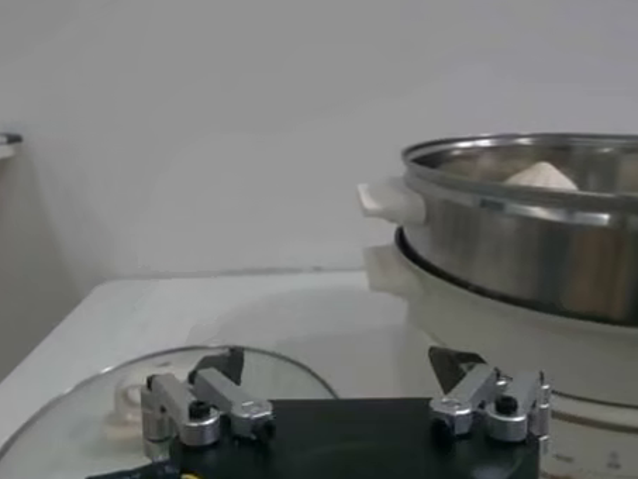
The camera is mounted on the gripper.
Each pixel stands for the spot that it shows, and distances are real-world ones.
What's the spatial distance between point x=503, y=233 and point x=596, y=454?
15.0 cm
What is the distance between the camera and point x=503, y=233?
27.5 cm
Find the depth of point x=471, y=140.
47.0 cm
Guess how far point x=26, y=13 is from the lens.
59.6 cm
Looking at this photo, what's the depth of point x=596, y=454?
28.2 cm
Tell me how far it is between point x=99, y=142 and point x=186, y=20.
20.9 cm
